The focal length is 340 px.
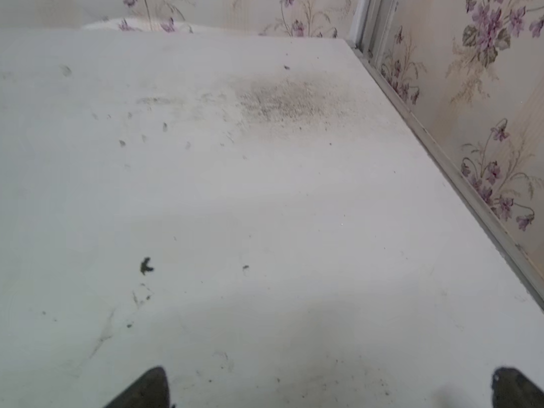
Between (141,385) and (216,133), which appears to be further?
(216,133)

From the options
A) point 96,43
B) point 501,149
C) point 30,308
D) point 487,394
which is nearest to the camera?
point 487,394

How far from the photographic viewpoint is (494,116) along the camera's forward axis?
344 mm

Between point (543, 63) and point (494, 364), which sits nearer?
point (494, 364)

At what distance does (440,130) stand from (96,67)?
0.421 metres

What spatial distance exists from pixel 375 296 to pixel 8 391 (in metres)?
0.210

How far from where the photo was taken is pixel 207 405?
0.193m

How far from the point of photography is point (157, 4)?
48.2 cm

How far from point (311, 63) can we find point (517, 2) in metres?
0.245

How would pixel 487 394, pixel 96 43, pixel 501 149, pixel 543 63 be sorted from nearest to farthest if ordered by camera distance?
pixel 487 394, pixel 543 63, pixel 501 149, pixel 96 43

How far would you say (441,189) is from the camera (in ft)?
1.010

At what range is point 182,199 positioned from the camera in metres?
0.283

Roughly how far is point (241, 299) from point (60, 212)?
0.477 ft

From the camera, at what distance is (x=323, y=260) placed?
0.252 meters

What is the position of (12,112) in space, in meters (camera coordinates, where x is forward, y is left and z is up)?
(0.337, 0.223, 0.076)

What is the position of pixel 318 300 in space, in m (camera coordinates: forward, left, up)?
(0.232, -0.034, -0.062)

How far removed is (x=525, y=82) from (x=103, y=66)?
0.450 meters

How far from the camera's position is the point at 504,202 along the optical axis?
0.343 metres

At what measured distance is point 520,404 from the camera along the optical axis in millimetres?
67

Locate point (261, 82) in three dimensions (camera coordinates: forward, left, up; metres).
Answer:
(0.404, 0.009, 0.135)

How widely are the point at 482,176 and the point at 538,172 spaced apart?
0.070m

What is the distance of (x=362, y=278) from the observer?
0.801ft
